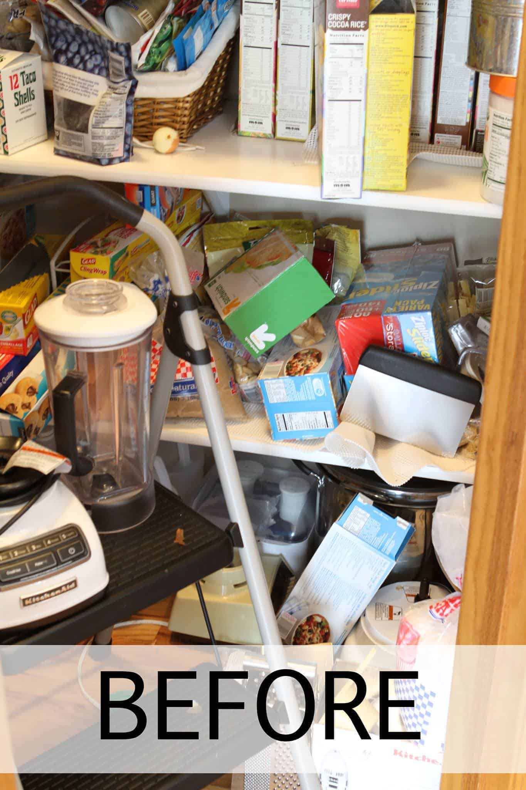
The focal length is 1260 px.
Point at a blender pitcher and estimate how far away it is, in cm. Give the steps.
Location: (101, 395)
Endpoints: (89, 279), (117, 530)
Apparent size = √((117 - 89)² + (530 - 279)²) = 253 px
Physical size ≈ 28.9 cm
Depth = focal length · physical size / apparent size = 1260 · 28.9 / 253 = 143.9 cm
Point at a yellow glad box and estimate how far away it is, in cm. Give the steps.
Location: (128, 243)
Endpoints: (71, 273), (202, 202)
Apparent size = √((202 - 71)² + (273 - 202)²) = 149 px
Physical size ≈ 19.8 cm
Depth = focal length · physical size / apparent size = 1260 · 19.8 / 149 = 167.4 cm
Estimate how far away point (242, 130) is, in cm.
168.9
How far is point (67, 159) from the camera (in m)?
1.566
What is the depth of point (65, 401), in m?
1.323
